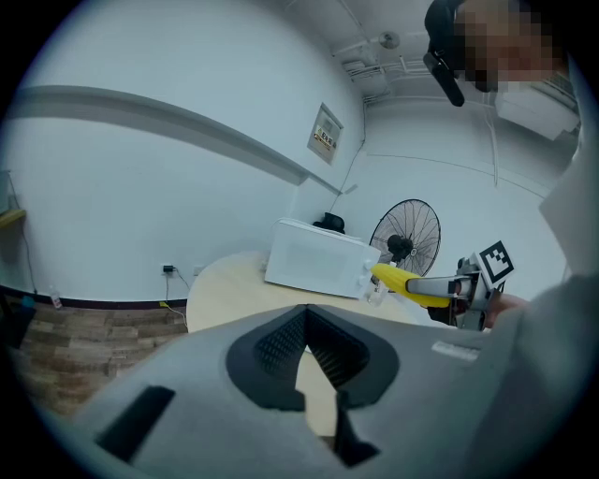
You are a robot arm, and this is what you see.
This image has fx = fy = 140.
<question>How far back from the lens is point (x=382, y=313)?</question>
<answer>53.1 cm</answer>
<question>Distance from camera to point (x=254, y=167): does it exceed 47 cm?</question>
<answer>Yep</answer>
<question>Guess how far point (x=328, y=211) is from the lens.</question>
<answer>180.5 cm</answer>
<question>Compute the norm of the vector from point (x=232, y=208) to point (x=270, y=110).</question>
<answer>82.3 cm</answer>
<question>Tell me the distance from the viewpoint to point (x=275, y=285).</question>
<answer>55.0 cm</answer>
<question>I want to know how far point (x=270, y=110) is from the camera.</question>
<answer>84.2 cm</answer>
